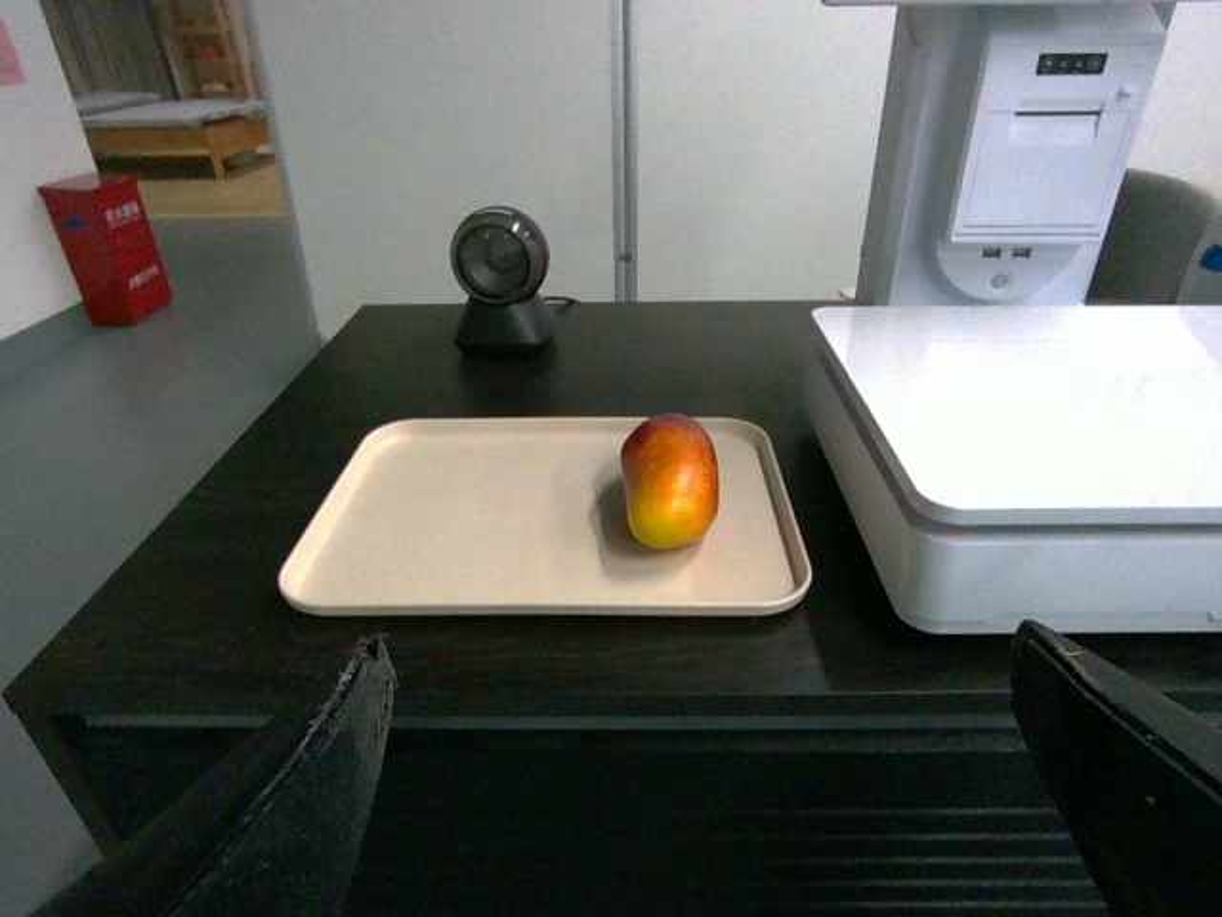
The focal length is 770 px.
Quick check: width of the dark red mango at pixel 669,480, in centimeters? Approximately 5.8 cm.
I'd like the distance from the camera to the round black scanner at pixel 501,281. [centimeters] The camera is 72.2 cm from the round black scanner at pixel 501,281.
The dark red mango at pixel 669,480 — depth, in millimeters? The dark red mango at pixel 669,480 sits about 445 mm away.
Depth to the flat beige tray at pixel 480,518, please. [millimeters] It's about 499 mm away.
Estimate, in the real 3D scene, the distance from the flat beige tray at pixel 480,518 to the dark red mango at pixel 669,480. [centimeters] Just about 13.4 cm.
